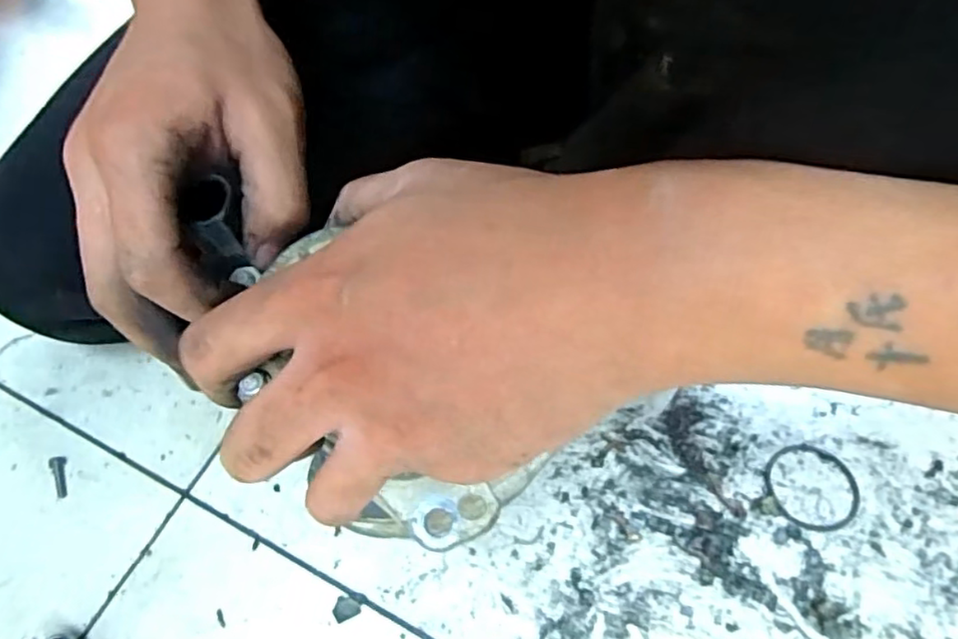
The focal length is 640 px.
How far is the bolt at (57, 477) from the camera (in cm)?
43.7
